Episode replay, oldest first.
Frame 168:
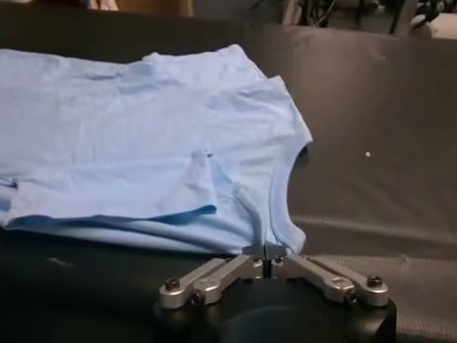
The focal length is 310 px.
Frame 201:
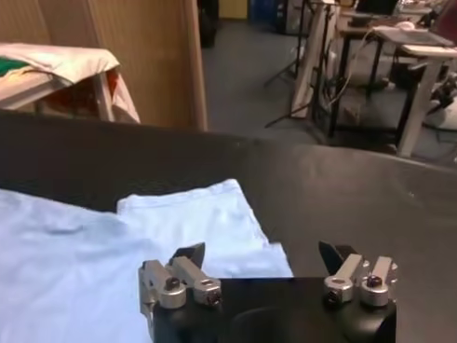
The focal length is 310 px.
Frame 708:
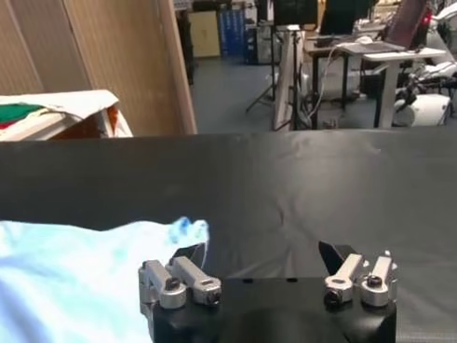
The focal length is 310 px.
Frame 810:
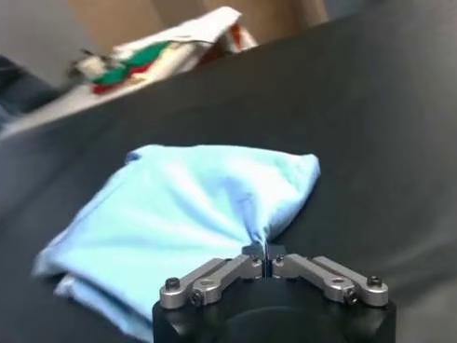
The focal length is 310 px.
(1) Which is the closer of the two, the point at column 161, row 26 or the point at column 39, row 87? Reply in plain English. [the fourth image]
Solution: Depth-wise, of the point at column 161, row 26 and the point at column 39, row 87, the nearer is the point at column 39, row 87.
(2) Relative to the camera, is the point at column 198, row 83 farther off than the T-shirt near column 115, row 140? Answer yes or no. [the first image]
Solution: Yes
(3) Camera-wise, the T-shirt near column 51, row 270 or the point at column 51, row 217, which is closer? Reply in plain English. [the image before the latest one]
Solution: Between the T-shirt near column 51, row 270 and the point at column 51, row 217, the lens is nearest to the T-shirt near column 51, row 270.
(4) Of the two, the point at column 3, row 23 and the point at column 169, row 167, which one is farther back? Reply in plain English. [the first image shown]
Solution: Of the point at column 3, row 23 and the point at column 169, row 167, the one sitting further away is the point at column 3, row 23.
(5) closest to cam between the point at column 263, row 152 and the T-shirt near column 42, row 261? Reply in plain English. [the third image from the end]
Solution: Of the two, the point at column 263, row 152 and the T-shirt near column 42, row 261, the one nearest the camera is the T-shirt near column 42, row 261.
